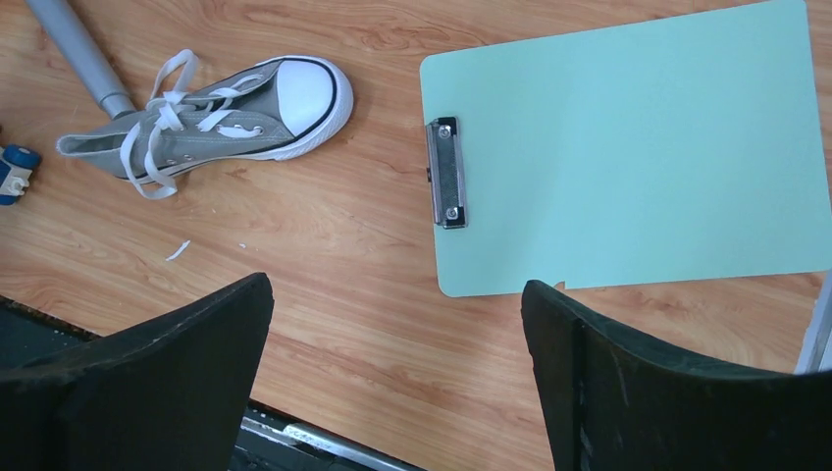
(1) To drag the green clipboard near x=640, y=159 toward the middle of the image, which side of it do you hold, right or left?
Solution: left
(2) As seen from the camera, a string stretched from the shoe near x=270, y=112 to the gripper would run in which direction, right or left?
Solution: right
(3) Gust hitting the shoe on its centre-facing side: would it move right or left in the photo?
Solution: left
